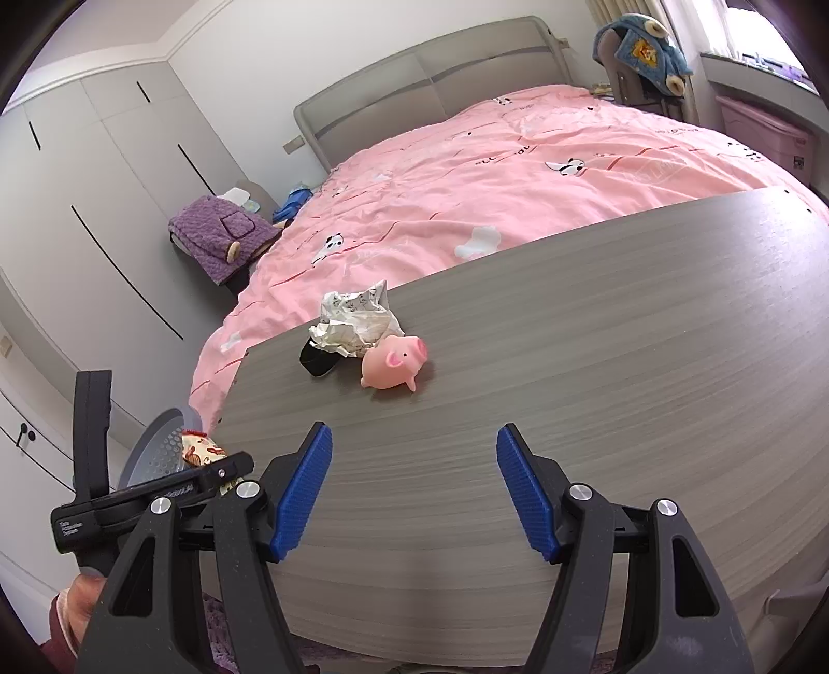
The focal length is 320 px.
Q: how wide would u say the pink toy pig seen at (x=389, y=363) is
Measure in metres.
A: 0.043 metres
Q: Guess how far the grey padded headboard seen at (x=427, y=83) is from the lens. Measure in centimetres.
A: 152.5 centimetres
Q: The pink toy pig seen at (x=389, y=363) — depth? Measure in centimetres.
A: 20.6 centimetres
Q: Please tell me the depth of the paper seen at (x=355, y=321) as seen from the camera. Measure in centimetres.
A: 23.7 centimetres
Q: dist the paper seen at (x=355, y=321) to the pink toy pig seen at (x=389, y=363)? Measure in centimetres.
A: 5.2 centimetres
